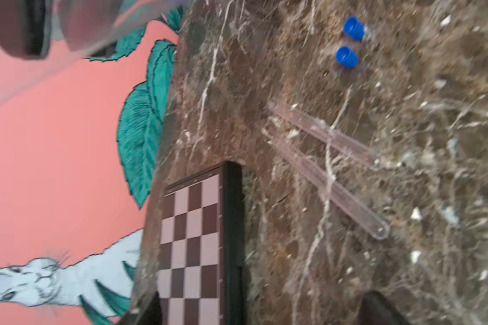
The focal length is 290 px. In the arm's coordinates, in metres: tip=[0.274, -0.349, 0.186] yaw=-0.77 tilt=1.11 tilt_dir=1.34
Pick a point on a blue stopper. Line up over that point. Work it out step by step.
Blue stopper: pixel (346, 56)
Going straight down, the gripper lands at: (432, 287)
Offset right in the picture ~ -0.029 m
Offset up in the picture ~ 0.192 m
Picture right, in the arm's axes = (cos(yaw), sin(yaw)) = (cos(-0.77), sin(-0.77)) = (0.718, -0.696)
Picture up, in the arm's axes = (-sin(yaw), cos(yaw)) = (0.696, 0.718)
Move = offset right * picture right + offset up * picture up = -0.029 * (0.718, -0.696) + 0.192 * (0.696, 0.718) = (0.113, 0.158) m
Target = tip + move = (0.274, -0.349) + (0.113, 0.158) = (0.387, -0.191) m
Length of the move = sqrt(0.113**2 + 0.158**2) = 0.194 m
Lined up already (within 0.02 m)? 0.194 >= 0.02, so no
